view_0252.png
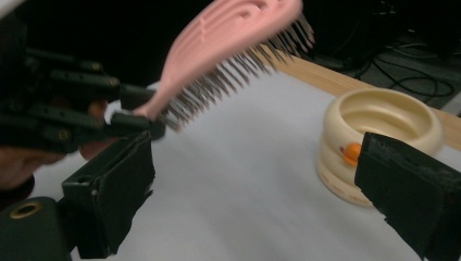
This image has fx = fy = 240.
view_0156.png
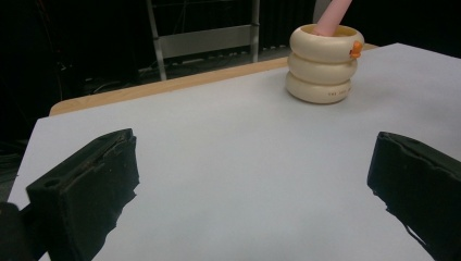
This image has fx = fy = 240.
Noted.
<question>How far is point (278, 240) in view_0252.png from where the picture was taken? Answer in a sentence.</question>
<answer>Point (278, 240) in view_0252.png sits about 24.9 cm away.</answer>
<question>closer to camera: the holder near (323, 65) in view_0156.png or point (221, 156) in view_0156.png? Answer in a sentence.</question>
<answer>That would be point (221, 156) in view_0156.png.</answer>
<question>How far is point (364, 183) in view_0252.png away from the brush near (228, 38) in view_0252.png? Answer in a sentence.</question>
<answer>My estimate is 9.3 cm.</answer>
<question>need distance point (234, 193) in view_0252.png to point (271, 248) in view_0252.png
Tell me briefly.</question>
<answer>Somewhere around 7.7 cm.</answer>
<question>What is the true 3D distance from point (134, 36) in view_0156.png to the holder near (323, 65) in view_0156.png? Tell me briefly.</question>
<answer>Best guess: 167.2 cm.</answer>
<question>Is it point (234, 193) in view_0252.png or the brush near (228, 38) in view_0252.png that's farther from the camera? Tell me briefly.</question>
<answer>point (234, 193) in view_0252.png</answer>
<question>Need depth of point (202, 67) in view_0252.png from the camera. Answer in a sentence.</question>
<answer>The camera is 13.2 cm from point (202, 67) in view_0252.png.</answer>
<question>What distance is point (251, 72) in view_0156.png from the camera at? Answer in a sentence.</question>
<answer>It's about 50.8 cm away.</answer>
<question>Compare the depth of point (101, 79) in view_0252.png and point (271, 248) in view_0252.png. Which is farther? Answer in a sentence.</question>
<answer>Point (271, 248) in view_0252.png is more distant.</answer>
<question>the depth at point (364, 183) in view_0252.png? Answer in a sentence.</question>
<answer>Its depth is about 8.6 cm.</answer>
